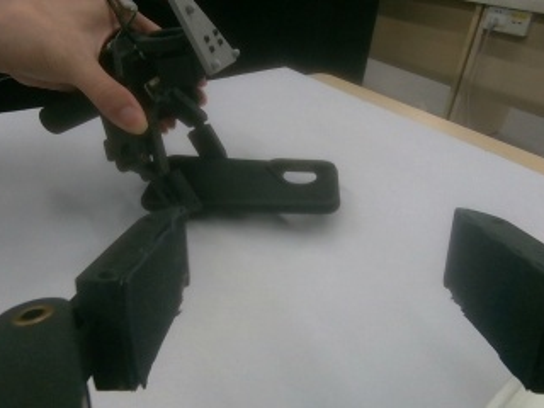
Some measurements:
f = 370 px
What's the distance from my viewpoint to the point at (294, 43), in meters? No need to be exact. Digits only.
1.51
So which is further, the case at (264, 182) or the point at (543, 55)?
point at (543, 55)
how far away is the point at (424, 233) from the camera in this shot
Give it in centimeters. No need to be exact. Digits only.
31
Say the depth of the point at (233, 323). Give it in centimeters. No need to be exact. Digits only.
23
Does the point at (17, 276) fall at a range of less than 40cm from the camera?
Yes.
